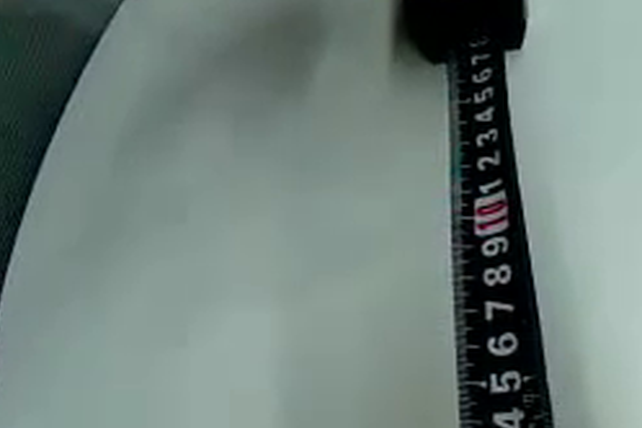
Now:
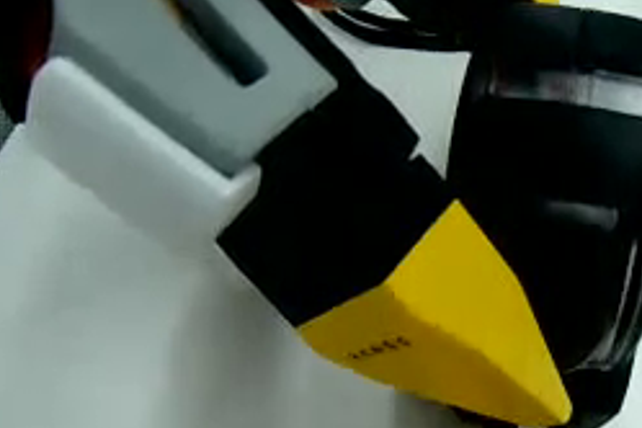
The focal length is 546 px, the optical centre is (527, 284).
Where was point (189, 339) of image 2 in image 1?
[253, 101]
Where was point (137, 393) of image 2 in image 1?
[219, 145]
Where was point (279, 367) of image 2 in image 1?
[318, 86]
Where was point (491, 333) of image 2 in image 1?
out of view
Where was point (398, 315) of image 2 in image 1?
out of view
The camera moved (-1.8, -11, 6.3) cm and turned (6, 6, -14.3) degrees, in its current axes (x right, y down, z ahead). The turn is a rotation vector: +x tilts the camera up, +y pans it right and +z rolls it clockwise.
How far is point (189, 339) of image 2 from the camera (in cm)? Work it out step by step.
Same point in image 1: (253, 101)
Lens distortion: too large to triangulate
Depth ~ 15.0 cm
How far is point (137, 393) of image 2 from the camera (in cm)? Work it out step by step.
Same point in image 1: (219, 145)
Lens distortion: too large to triangulate
Depth ~ 13.9 cm
